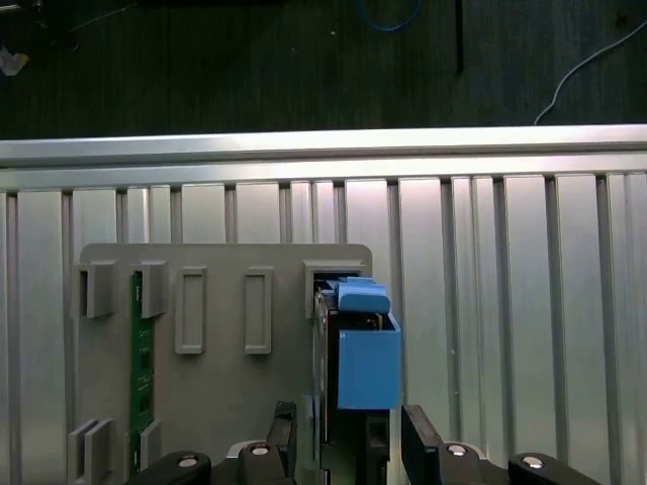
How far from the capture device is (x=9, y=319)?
284 mm

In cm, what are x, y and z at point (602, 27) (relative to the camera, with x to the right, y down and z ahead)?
(83.4, -66.0, 118.7)

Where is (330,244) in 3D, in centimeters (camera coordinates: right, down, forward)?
(0.4, -0.3, 29.2)

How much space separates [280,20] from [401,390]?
1.14m

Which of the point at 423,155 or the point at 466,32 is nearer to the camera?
the point at 423,155

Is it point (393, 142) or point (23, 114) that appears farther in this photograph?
point (23, 114)

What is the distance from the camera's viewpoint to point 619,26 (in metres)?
1.19

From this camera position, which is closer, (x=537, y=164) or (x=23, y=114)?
(x=537, y=164)

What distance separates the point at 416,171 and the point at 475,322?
121 mm

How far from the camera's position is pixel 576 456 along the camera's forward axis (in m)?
0.29

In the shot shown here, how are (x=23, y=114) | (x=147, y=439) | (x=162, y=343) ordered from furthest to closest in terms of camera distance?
(x=23, y=114), (x=162, y=343), (x=147, y=439)

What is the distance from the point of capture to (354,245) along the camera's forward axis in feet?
0.95

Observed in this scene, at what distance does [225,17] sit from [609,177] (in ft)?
3.70

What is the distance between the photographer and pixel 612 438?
296 millimetres

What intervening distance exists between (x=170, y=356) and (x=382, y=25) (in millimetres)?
1156

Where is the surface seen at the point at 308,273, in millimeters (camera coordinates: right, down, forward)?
(-10, 18, 274)

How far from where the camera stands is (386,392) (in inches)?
5.24

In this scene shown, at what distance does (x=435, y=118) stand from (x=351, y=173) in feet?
3.12

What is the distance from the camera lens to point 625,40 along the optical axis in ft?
3.90

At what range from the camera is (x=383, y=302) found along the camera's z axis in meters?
0.13

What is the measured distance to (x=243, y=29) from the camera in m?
1.12

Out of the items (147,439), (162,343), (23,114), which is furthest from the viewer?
(23,114)

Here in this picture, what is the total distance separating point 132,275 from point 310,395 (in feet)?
0.47
